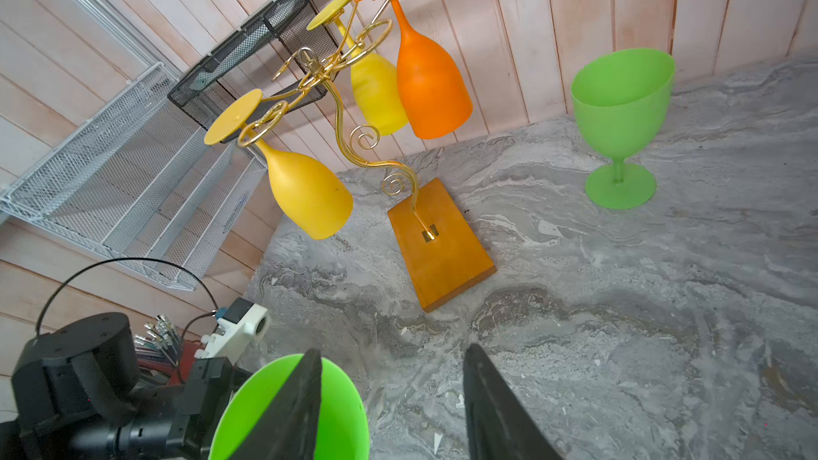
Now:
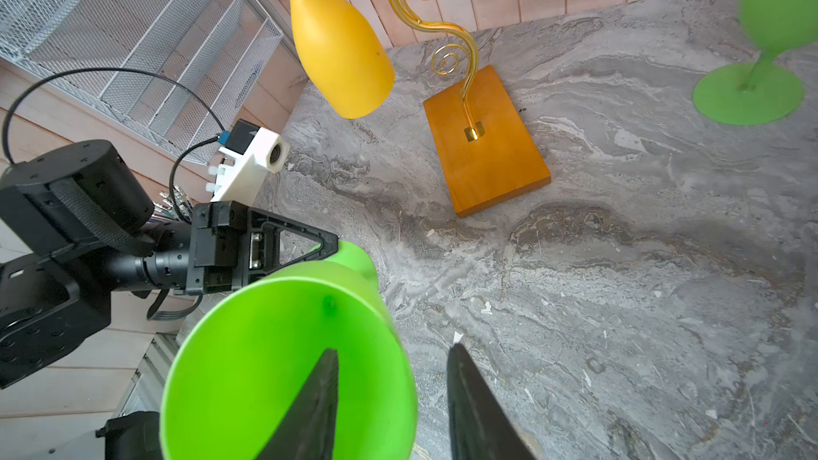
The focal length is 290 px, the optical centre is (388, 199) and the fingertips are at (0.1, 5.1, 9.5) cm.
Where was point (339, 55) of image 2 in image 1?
[306, 196]
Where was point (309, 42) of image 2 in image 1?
[283, 189]
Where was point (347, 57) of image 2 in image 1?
[312, 196]
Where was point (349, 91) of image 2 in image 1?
[316, 220]
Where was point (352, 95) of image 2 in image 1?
[319, 223]
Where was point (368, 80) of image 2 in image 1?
[330, 211]
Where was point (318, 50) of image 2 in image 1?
[289, 194]
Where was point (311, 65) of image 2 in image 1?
[284, 205]
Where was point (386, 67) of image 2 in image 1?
[345, 197]
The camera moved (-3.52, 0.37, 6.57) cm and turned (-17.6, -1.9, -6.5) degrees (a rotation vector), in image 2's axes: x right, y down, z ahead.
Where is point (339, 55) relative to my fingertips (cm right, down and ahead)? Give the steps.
In image 1: (306, 196)
Lens distortion: small, but non-square pixels can throw off triangulation
Estimated depth ≈ 26.3 cm
Right of the camera ≈ -4.4 cm
Down from the camera ≈ -12.2 cm
Offset = (right, down, depth) - fingertips = (-4.4, -12.2, 26.3) - (0.1, 5.1, 9.5) = (-4.5, -17.3, 16.8) cm
Is that point where the fingertips would close? no
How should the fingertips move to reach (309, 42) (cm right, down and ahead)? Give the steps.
In image 1: (283, 189)
Lens distortion: small, but non-square pixels can throw off triangulation
Estimated depth ≈ 25.9 cm
Right of the camera ≈ -7.0 cm
Down from the camera ≈ -13.1 cm
Offset = (right, down, depth) - fingertips = (-7.0, -13.1, 25.9) - (0.1, 5.1, 9.5) = (-7.1, -18.2, 16.4) cm
Is that point where the fingertips would close? no
